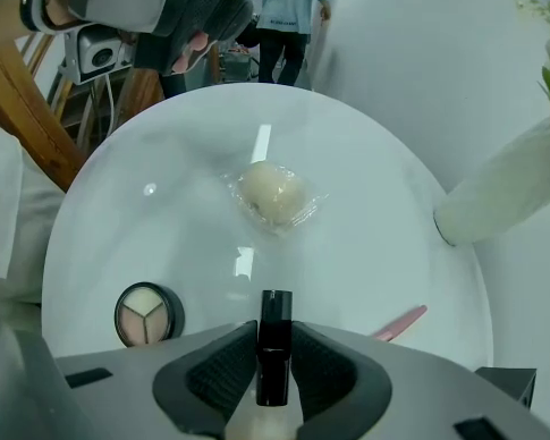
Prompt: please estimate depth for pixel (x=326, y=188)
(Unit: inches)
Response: 6.8

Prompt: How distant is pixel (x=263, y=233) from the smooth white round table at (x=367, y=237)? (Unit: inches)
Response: 3.9

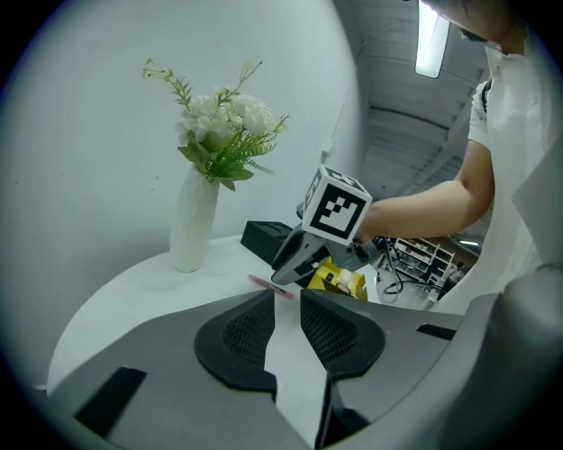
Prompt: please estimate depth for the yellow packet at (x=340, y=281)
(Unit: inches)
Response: 15.7

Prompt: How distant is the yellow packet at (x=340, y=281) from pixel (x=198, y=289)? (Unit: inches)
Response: 15.3

